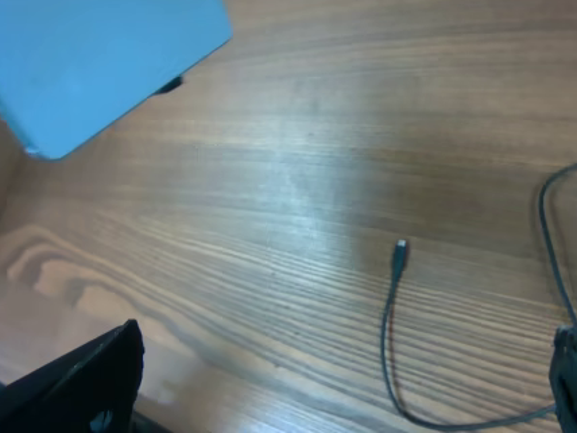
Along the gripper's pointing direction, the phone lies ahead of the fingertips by 131 mm.
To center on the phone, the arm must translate left.
